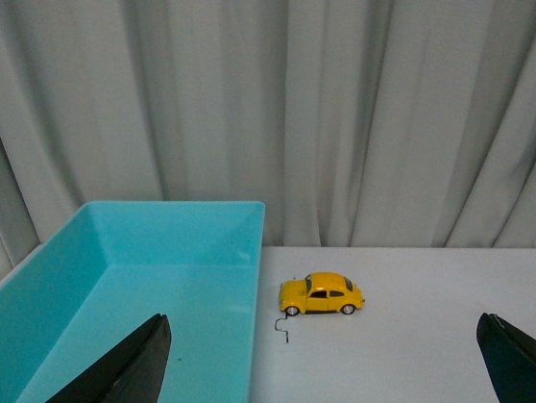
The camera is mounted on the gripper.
Question: What's the remaining forward stroke to the toy @ (x=326, y=292)? [centimeters] A rough figure will do.
Answer: 29

Question: How big is the sideways gap from the hand to the toy @ (x=326, y=292), and which way? [centimeters] A rough figure will do. Count right as positive.
Answer: 4

